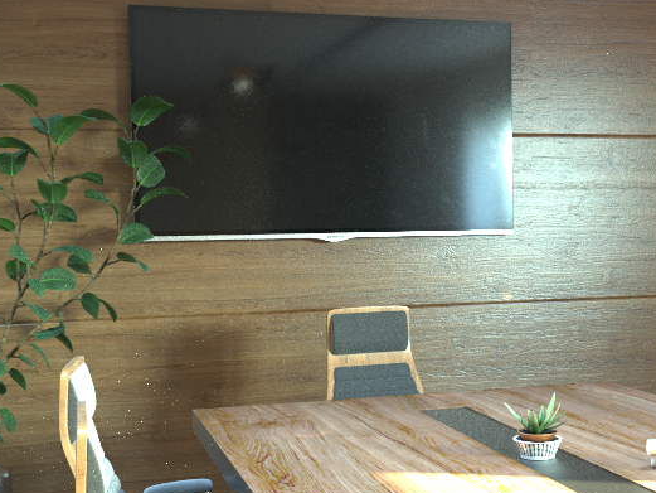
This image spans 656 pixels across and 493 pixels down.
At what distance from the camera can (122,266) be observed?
18.7 feet

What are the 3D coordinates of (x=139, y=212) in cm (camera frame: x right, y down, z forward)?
(-92, -17, 564)

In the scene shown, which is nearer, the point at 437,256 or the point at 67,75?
the point at 67,75

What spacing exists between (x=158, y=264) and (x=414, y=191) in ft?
4.56

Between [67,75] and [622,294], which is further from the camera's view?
[622,294]

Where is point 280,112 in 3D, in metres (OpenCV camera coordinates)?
(-0.24, -0.68, 5.79)

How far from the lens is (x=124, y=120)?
5.69 meters

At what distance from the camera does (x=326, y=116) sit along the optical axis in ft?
19.2

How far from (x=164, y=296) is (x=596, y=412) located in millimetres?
2534

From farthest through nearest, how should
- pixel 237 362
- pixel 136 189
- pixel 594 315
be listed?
pixel 594 315 > pixel 237 362 > pixel 136 189

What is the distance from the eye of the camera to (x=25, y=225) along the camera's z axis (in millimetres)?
5594

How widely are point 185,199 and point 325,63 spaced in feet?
3.31

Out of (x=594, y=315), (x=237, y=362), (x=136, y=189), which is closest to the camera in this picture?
(x=136, y=189)

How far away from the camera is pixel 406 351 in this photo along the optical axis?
5.12m

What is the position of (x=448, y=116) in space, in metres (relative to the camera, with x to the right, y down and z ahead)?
(0.65, -0.70, 6.01)

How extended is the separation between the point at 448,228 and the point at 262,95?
1.22 meters

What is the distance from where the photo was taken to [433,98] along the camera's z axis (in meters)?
5.99

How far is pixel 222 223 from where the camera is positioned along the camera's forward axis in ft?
18.8

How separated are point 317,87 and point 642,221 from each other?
2.07 metres

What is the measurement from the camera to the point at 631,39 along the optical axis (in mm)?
6327

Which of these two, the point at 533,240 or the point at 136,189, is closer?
the point at 136,189

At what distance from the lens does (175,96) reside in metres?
5.67

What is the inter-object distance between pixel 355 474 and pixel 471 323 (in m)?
3.06
